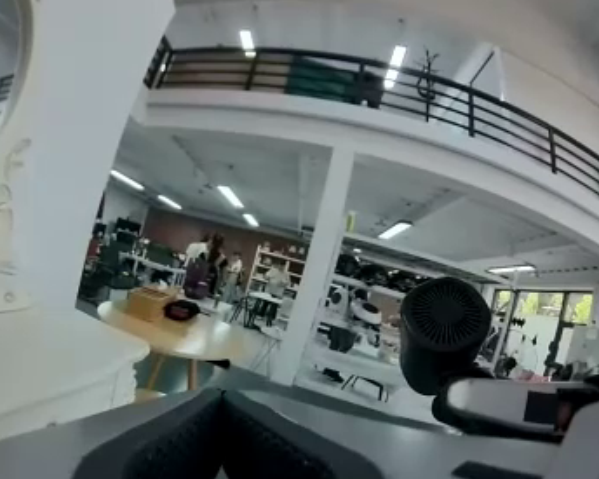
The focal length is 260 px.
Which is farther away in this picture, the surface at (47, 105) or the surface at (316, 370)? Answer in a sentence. That would be the surface at (316, 370).
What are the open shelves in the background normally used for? Storing things
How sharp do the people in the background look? Blurry and lacking detail
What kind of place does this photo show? It shows a large indoor workspace with desks, shelves and an upper level with a railing.
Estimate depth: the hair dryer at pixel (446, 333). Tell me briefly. Depth: 0.19 metres.
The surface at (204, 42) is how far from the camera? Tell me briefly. Roughly 3.52 metres from the viewpoint.
